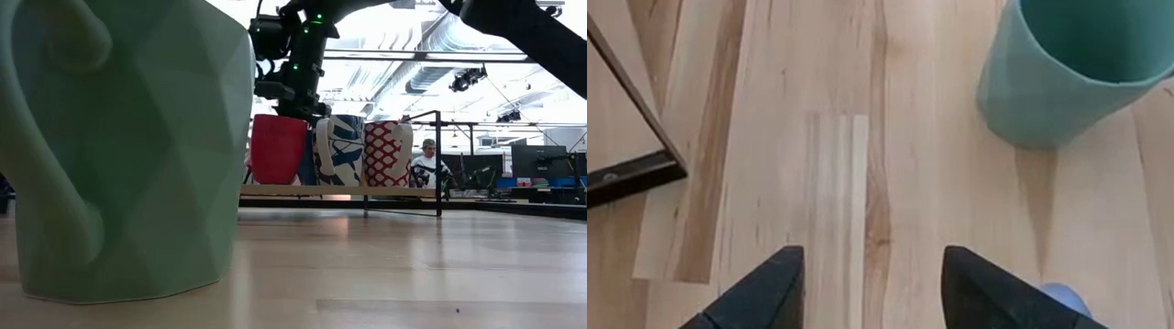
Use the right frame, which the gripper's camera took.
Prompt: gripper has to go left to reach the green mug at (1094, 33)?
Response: No

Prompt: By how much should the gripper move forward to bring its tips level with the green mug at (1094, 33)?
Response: Along where the gripper points, the separation between its tips and the green mug at (1094, 33) is 23.5 cm.

